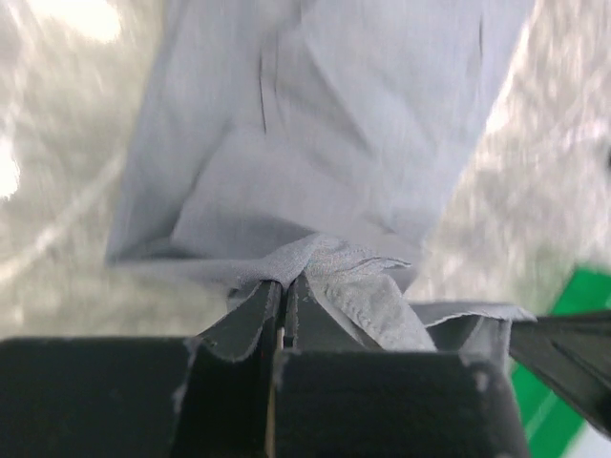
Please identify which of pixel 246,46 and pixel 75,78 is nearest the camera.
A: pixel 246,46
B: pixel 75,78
B
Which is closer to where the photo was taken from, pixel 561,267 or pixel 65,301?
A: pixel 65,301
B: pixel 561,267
A
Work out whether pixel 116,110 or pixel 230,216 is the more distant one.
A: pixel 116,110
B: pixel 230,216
B
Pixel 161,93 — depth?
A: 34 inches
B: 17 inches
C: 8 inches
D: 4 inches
C
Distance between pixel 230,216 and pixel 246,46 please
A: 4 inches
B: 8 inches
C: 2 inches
A
